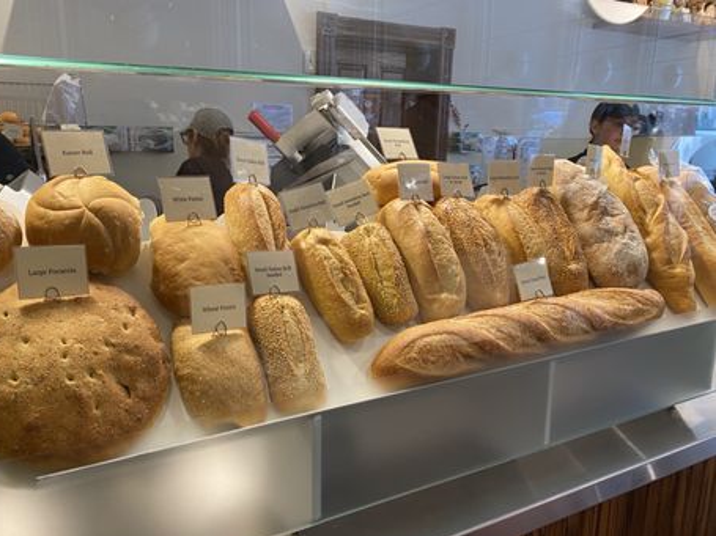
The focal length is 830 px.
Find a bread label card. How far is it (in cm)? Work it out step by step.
Location: (51, 272)
Edge pixels: (18, 271), (87, 274)
Span in the image = sqrt((87 - 18)^2 + (274 - 271)^2) = 69 px
True span: about 8.6 cm
Depth = focal length * true span / span in the image = 830 * 8.6 / 69 = 103.4 cm
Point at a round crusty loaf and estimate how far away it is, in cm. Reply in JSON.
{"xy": [60, 376], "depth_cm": 98.7}
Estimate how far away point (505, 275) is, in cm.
137.8
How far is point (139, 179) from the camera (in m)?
1.276
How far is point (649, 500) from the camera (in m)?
1.392
